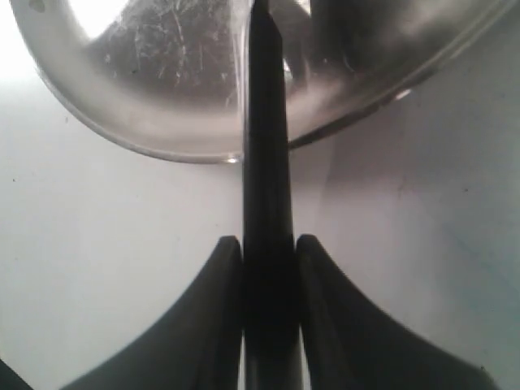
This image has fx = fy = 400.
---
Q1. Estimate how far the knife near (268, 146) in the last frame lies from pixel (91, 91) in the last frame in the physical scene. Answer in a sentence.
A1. A straight line from pixel (91, 91) in the last frame to the knife near (268, 146) in the last frame would be 3.9 in long.

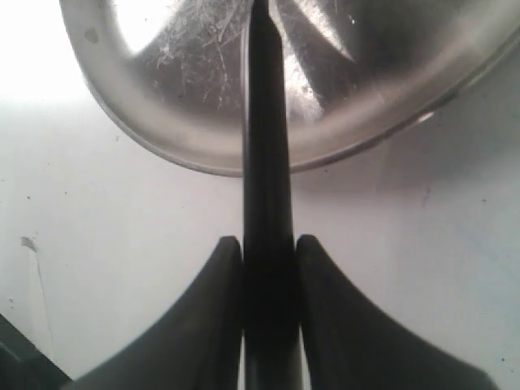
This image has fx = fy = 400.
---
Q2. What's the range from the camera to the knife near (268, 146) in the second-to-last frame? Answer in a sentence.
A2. The depth of the knife near (268, 146) in the second-to-last frame is 4.5 in.

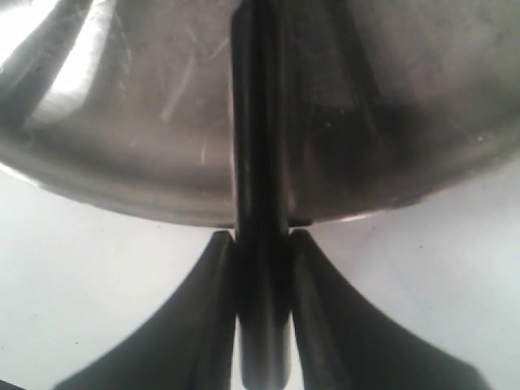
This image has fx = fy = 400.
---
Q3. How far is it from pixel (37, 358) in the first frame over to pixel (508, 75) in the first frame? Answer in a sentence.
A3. The direct distance between pixel (37, 358) in the first frame and pixel (508, 75) in the first frame works out to 9.8 in.

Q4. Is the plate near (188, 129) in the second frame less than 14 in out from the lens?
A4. Yes.

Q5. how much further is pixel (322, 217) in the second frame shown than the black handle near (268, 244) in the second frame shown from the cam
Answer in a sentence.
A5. The camera's distance to pixel (322, 217) in the second frame shown is greater than its distance to the black handle near (268, 244) in the second frame shown by 2.3 in.

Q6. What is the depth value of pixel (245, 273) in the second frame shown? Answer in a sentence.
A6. Along the camera's viewing axis, pixel (245, 273) in the second frame shown is 3.8 in out.

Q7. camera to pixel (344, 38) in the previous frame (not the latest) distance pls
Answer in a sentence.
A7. The z-distance from the camera to pixel (344, 38) in the previous frame (not the latest) is 6.0 in.

